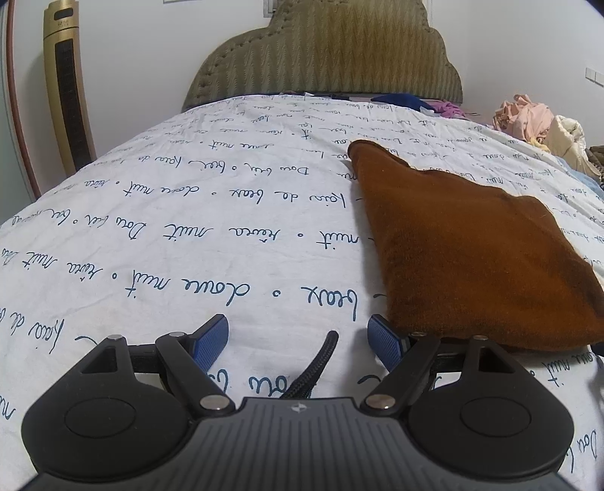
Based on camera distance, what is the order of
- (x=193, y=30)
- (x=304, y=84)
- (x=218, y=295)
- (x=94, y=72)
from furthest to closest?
(x=304, y=84)
(x=193, y=30)
(x=94, y=72)
(x=218, y=295)

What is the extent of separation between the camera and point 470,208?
0.697 feet

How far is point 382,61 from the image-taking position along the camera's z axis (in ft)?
4.371

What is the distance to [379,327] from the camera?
4.80 inches

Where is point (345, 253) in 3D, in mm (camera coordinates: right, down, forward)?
(35, 3, 217)

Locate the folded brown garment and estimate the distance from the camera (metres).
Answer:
[471, 257], 0.154 metres

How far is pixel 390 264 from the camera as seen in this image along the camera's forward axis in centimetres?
17.3

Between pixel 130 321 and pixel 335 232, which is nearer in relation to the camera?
pixel 130 321

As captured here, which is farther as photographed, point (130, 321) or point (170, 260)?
point (170, 260)

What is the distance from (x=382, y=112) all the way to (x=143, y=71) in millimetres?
944

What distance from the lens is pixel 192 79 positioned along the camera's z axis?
0.963 metres

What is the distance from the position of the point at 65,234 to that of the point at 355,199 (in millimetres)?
298

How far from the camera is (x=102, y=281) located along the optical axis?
174 millimetres

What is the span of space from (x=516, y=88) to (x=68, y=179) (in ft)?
8.846

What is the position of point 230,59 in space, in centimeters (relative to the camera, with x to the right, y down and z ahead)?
(-29.0, -79.7, 95.4)

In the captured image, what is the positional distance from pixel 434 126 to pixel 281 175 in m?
0.460

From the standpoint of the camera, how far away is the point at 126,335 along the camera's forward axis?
0.472 ft

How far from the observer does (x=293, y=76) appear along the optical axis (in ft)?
3.743
